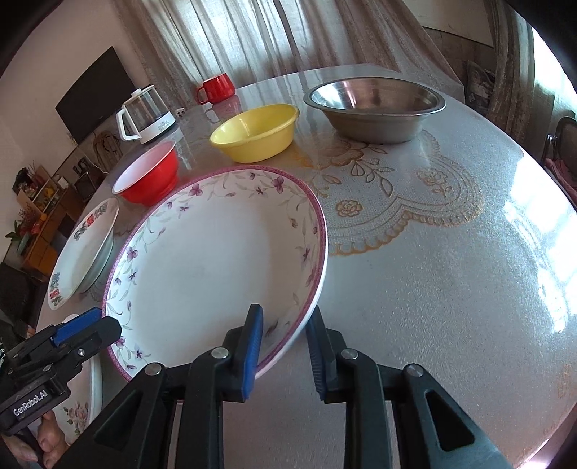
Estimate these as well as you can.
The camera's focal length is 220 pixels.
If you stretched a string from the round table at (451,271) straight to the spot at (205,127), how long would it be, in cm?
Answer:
50.3cm.
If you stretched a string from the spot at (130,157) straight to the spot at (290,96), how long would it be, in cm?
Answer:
51.6cm.
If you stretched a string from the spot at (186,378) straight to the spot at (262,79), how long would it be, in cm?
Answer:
189.0cm.
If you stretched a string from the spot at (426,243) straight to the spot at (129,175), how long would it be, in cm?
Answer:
39.0cm.
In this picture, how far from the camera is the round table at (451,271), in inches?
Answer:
4.7in.
